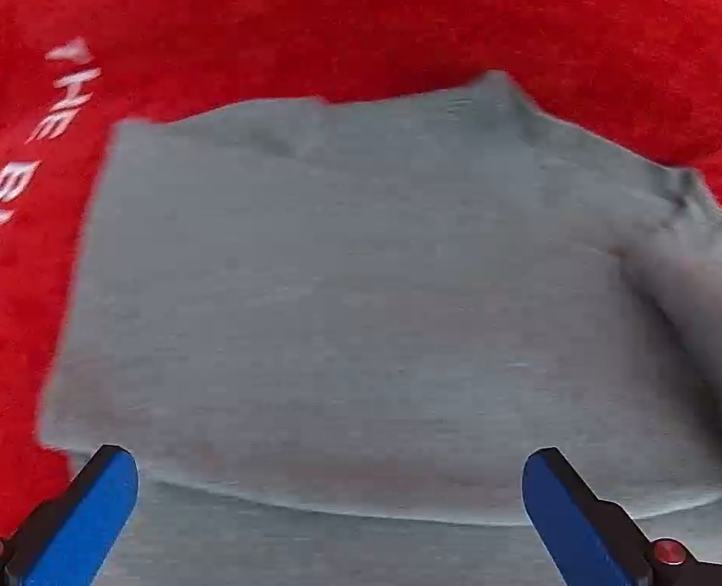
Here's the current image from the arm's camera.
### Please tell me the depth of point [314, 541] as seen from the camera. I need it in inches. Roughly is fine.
5in

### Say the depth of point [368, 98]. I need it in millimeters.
224mm

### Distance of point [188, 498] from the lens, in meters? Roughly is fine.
0.12m

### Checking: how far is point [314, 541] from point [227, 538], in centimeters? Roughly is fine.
3cm

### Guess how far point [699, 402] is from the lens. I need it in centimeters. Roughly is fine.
16cm

